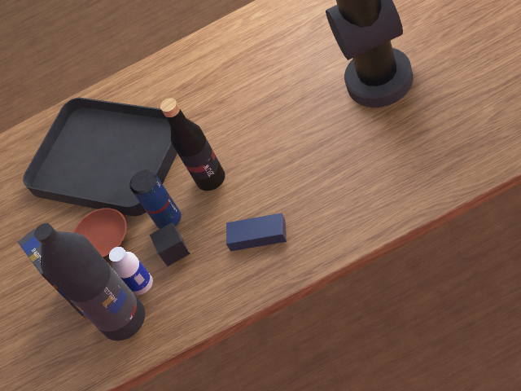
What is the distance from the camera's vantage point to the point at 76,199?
5.975ft

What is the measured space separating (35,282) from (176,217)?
0.996 ft

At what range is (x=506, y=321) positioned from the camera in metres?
2.165

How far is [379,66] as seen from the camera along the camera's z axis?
5.599 feet

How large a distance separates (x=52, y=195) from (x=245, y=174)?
39.9 cm

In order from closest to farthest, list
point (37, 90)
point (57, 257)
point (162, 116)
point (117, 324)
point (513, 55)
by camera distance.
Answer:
point (57, 257), point (117, 324), point (513, 55), point (162, 116), point (37, 90)

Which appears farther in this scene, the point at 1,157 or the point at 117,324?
the point at 1,157

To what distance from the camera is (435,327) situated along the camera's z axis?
2205mm

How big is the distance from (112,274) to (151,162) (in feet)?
1.198

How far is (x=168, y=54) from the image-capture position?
2.009m

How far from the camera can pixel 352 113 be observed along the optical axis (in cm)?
177.6

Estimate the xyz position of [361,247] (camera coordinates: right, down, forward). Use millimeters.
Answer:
(178, 91, 1607)

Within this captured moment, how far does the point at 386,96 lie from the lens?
1.735 meters

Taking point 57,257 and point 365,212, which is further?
point 365,212

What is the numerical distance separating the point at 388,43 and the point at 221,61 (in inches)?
16.32

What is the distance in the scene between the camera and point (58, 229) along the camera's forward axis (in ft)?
5.983

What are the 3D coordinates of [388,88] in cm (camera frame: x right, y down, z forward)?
(24.3, -20.3, 173.9)

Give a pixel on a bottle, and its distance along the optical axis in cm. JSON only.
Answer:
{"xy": [193, 147], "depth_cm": 166.2}
